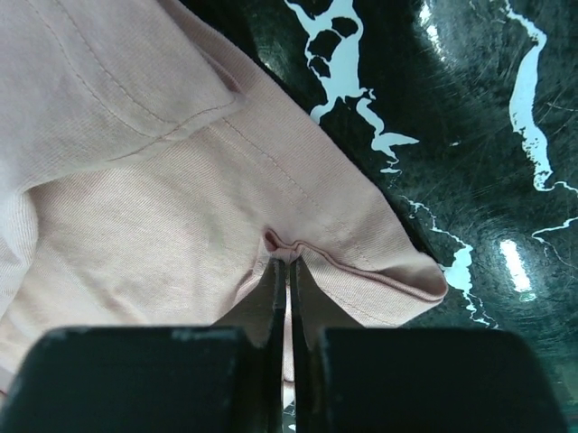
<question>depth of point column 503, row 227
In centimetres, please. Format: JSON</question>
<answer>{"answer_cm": 12.7}</answer>
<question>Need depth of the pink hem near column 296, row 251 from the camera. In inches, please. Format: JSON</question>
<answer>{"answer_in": 5.6}</answer>
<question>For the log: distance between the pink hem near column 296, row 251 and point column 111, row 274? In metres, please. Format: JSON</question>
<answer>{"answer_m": 0.096}</answer>
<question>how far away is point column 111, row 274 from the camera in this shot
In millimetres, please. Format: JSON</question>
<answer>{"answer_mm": 171}</answer>
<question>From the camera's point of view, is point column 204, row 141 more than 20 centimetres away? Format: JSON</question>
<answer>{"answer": false}</answer>
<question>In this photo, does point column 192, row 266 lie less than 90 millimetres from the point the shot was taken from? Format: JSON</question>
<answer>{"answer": false}</answer>
